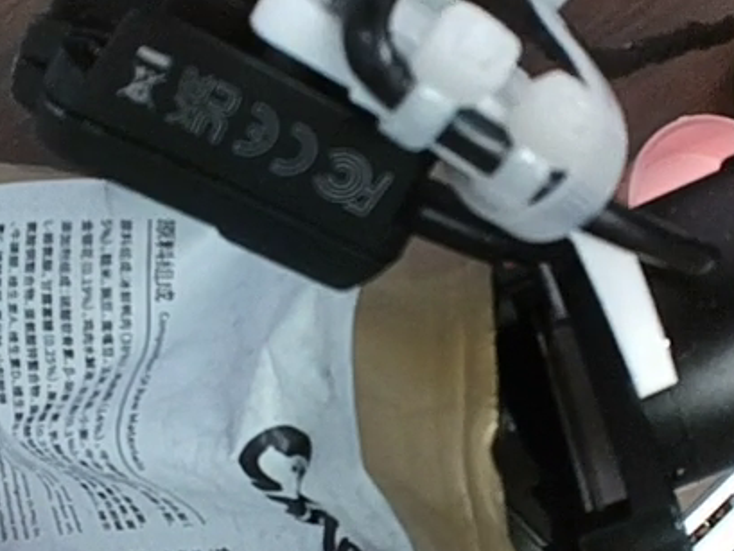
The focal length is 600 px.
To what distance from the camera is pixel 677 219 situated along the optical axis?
0.314ft

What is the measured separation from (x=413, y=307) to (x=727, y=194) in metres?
0.06

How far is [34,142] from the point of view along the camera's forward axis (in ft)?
1.05

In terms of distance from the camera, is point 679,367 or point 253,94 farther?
point 679,367

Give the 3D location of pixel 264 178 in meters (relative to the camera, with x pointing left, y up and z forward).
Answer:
(0.011, 0.010, 0.064)

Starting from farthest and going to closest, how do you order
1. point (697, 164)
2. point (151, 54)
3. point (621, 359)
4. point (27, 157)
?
point (27, 157) → point (697, 164) → point (621, 359) → point (151, 54)

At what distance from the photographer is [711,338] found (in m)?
0.08

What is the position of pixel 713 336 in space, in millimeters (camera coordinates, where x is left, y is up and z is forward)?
(-55, -8, 84)

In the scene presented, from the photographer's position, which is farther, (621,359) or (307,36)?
(621,359)

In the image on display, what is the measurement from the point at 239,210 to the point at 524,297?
55 mm

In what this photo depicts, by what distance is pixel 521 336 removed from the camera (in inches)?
4.03

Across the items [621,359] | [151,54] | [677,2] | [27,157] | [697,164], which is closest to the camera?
[151,54]

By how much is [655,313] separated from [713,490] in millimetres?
277

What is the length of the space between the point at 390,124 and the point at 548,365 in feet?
0.18

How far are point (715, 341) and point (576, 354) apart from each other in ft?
0.08

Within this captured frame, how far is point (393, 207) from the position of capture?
6.7 centimetres

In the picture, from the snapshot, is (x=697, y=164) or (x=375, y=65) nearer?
(x=375, y=65)

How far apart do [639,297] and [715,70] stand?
0.35m

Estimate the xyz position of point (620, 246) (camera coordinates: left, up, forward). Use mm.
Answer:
(-35, 5, 80)

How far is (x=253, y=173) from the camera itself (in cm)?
6.4

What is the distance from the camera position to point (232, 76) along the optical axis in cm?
5.9

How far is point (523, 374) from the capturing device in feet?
0.34

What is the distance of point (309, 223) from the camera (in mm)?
67
